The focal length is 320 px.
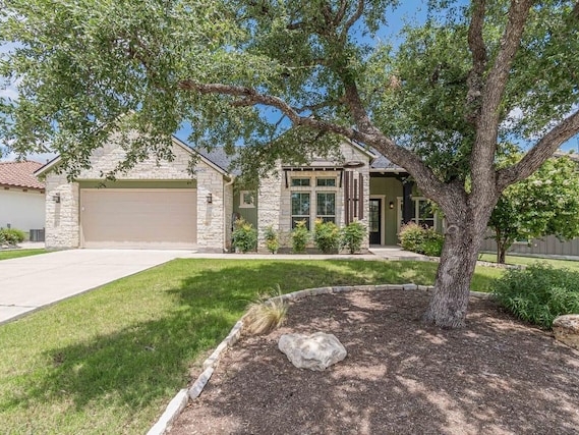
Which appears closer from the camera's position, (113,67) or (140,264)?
(113,67)

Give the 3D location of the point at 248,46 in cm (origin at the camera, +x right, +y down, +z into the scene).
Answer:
(-70, -296, 558)

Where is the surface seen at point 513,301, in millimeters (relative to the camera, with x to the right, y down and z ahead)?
(3371, 1255, 4696)

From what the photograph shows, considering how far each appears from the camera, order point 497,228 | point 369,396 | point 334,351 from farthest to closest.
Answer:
point 497,228
point 334,351
point 369,396

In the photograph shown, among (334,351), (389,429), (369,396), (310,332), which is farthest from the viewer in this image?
(310,332)

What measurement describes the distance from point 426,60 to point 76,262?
10.5 metres

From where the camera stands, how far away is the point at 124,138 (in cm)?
479

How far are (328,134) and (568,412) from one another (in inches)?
234

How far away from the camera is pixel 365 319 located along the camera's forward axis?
462 cm

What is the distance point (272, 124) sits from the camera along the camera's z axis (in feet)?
23.4

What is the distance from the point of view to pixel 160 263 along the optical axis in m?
9.71

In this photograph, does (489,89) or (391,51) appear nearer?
(489,89)

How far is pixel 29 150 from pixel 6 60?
0.81 meters

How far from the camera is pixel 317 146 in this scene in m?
7.34

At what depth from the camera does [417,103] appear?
5.07 meters

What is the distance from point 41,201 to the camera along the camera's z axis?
19.0 metres

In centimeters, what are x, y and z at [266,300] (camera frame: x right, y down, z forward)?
(-39, 142, 553)

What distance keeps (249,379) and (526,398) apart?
8.03 feet

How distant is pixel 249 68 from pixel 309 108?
2.27 metres

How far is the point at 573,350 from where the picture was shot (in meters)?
3.61

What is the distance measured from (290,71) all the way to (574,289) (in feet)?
17.6

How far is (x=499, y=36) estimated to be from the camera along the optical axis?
4986 millimetres

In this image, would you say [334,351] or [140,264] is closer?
[334,351]
